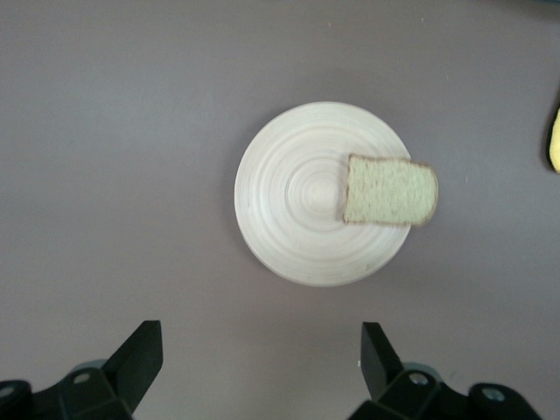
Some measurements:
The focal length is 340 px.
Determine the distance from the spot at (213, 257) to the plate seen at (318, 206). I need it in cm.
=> about 20.8 centimetres
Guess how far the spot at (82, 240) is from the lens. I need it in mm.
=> about 596 millimetres
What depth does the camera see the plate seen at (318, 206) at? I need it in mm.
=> about 590 millimetres
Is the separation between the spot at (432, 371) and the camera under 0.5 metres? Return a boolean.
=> false
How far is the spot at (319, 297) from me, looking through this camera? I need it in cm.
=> about 62.9 centimetres
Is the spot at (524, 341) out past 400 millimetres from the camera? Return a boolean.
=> true
